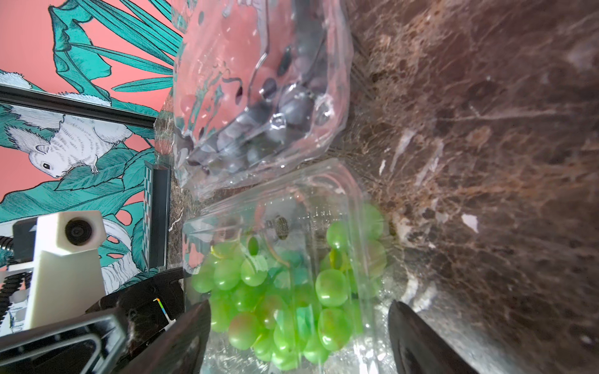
Q1. Is the container at x=260, y=103 at a distance of less than 5.6 inches from the tips of the gripper fingers?
A1. Yes.

